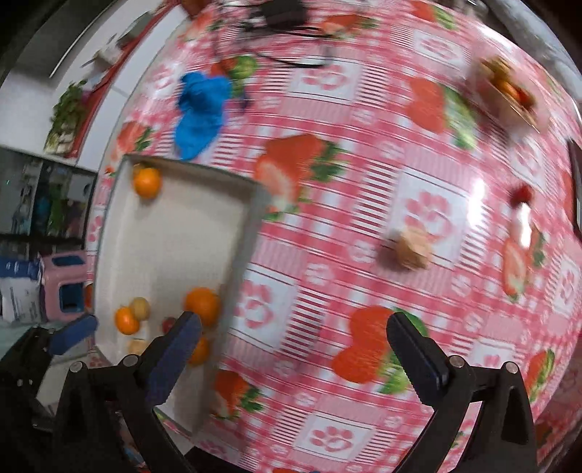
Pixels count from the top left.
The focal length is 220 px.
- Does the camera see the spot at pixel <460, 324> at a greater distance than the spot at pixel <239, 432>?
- nope
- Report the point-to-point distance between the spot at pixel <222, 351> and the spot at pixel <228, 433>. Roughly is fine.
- Just about 13 cm.
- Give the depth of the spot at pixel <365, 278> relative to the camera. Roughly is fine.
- The depth is 17 cm.
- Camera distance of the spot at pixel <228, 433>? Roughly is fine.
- 19 cm from the camera.
